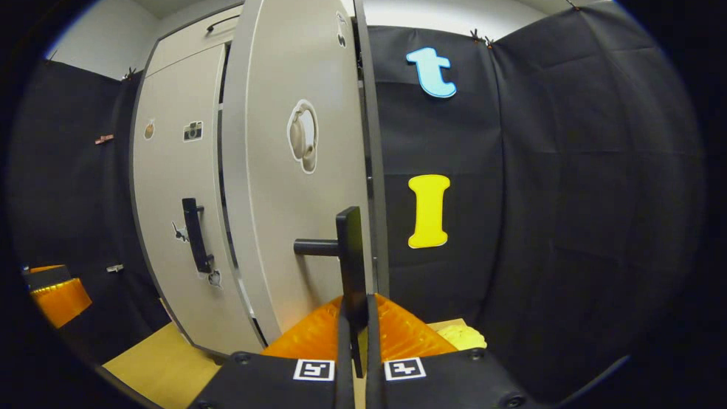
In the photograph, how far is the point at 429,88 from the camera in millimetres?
233

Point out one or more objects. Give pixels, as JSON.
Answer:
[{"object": "black handle", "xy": [350, 265]}, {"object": "cream headphone sticker", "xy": [303, 134]}]

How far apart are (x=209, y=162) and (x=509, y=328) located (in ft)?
1.175

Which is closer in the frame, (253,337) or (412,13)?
(253,337)

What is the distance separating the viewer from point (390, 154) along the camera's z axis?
0.787 ft

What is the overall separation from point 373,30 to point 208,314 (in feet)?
1.214

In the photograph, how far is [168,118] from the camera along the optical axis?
0.088 metres

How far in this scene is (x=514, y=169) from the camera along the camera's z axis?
237 millimetres

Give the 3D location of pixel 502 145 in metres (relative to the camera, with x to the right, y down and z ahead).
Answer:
(0.175, -0.081, 0.251)

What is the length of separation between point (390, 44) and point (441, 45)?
7.7 centimetres

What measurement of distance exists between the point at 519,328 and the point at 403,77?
37.5cm

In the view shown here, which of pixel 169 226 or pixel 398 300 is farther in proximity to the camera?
pixel 398 300

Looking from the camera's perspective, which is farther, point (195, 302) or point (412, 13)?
point (412, 13)

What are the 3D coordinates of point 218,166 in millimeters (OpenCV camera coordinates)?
(-69, -19, 95)

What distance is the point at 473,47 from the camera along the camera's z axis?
0.244 meters

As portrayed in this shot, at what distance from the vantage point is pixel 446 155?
0.246 m

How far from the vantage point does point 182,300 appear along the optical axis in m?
0.109

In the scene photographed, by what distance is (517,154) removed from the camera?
231 millimetres
